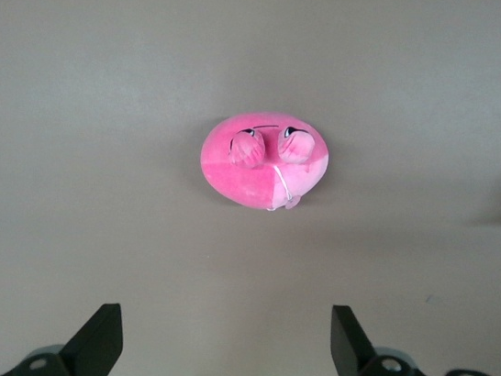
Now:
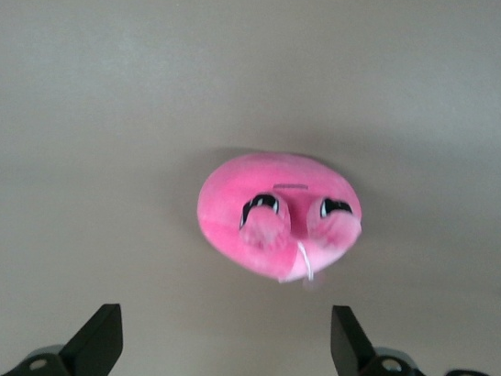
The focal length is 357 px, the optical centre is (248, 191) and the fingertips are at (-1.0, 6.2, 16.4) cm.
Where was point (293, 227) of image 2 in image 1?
[268, 153]
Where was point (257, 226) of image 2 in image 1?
[238, 146]
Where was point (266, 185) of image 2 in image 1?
[247, 126]
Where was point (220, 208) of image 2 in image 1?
[216, 150]
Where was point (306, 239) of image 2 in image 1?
[280, 163]
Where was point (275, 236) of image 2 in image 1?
[251, 150]
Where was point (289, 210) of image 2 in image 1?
[263, 138]
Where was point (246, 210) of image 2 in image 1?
[231, 141]
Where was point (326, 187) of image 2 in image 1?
[292, 125]
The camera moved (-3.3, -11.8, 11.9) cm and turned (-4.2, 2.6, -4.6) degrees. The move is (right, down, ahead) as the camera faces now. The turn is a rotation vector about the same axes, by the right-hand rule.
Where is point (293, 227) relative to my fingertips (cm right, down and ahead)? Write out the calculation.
Match in image 1: (268, 153)
Lens distortion: small
With the camera's turn undone = (268, 153) rotated by (4.2, -2.6, 4.6) degrees = (256, 127)
Disparity in y = 127 - 227 = -100 px
Pixels from centre = 127 - 191 = -64 px
Depth = (focal length · move down - pixels from centre · move ahead) / disparity = (357 · (-11.8) - (-64) · 11.9) / (-100) = (-4212.6 - (-761.6)) / (-100) = -3451 / (-100) = 34.5 cm
Right of the camera = (x - centre x) · depth / focal length = (293 - 248) · 34.5 / 357 = 4.3 cm
Down from the camera = (y - centre y) · depth / focal length = (227 - 191) · 34.5 / 357 = 3.5 cm
From the fingertips = (right, down, depth) - fingertips = (4.3, 3.5, 34.5) - (-1.0, 6.2, 16.4) = (5.3, -2.7, 18.1) cm
Between the fingers? no
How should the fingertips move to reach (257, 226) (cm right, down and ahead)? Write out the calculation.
Match in image 1: (238, 146)
Lens distortion: small
With the camera's turn undone = (238, 146) rotated by (4.2, -2.6, 4.6) degrees = (226, 118)
Disparity in y = 118 - 226 = -108 px
Pixels from centre = 118 - 191 = -73 px
Depth = (focal length · move down - pixels from centre · move ahead) / disparity = (357 · (-11.8) - (-73) · 11.9) / (-108) = (-4212.6 - (-868.7)) / (-108) = -3343.9 / (-108) = 31.0 cm
Right of the camera = (x - centre x) · depth / focal length = (257 - 248) · 31.0 / 357 = 0.8 cm
Down from the camera = (y - centre y) · depth / focal length = (226 - 191) · 31.0 / 357 = 3.0 cm
From the fingertips = (right, down, depth) - fingertips = (0.8, 3.0, 31.0) - (-1.0, 6.2, 16.4) = (1.8, -3.2, 14.6) cm
Between the fingers? no
